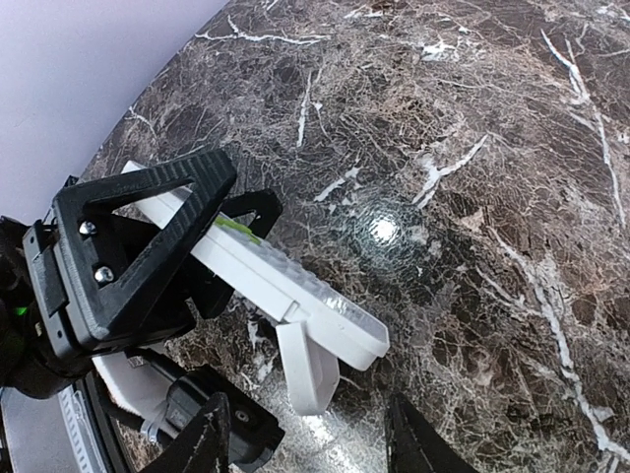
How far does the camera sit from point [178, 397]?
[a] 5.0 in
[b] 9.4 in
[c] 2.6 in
a
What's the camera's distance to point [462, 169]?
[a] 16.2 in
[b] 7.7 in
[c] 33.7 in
b
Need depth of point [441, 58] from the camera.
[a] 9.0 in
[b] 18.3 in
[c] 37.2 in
a
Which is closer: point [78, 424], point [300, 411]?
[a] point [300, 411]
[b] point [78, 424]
a
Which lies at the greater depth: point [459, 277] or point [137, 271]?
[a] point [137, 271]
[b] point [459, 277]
b
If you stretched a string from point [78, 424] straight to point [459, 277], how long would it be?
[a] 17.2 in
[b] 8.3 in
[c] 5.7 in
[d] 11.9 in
a
